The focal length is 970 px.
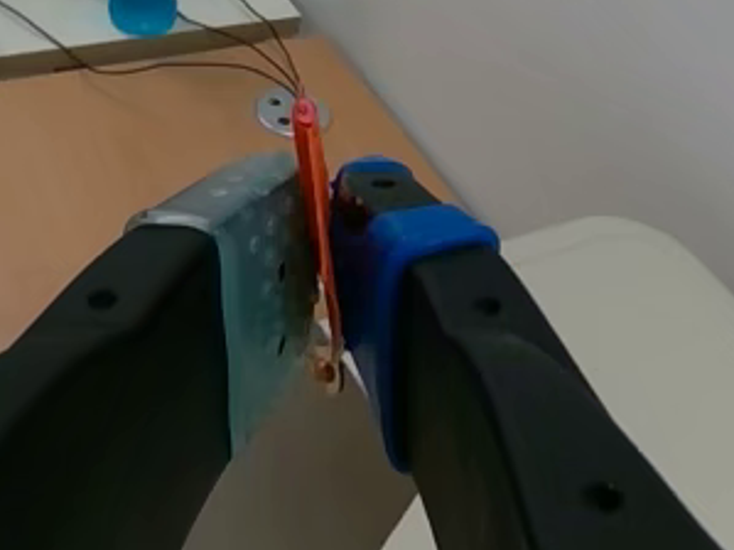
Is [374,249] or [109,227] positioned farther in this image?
[109,227]

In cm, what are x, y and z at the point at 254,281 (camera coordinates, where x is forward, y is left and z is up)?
(11.4, 1.3, 0.0)

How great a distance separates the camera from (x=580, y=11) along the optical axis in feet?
2.402

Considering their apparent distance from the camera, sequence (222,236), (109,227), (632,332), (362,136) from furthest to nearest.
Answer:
(362,136) > (109,227) > (632,332) > (222,236)

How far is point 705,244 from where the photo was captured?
0.698 m

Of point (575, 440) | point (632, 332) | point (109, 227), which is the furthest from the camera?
point (109, 227)

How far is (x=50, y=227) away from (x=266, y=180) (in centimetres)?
74.0

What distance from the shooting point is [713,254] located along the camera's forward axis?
69.4 cm

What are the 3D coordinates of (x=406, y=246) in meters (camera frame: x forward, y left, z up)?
(0.103, -0.004, 0.003)

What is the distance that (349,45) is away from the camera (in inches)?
40.74

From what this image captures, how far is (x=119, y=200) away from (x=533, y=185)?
1.195 feet

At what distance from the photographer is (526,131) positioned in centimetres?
83.1

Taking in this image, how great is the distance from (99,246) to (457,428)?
76.4cm

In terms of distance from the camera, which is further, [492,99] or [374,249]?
[492,99]

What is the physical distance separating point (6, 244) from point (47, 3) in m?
0.328

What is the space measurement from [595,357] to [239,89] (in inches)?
22.20

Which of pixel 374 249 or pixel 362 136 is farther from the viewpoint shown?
pixel 362 136

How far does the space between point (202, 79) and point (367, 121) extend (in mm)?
174

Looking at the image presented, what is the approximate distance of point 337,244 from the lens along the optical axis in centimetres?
12.5

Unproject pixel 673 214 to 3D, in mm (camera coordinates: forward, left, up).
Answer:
(715, -232, 46)

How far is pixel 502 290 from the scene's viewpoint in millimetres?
95

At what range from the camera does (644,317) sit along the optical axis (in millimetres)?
572

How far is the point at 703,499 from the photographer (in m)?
0.496
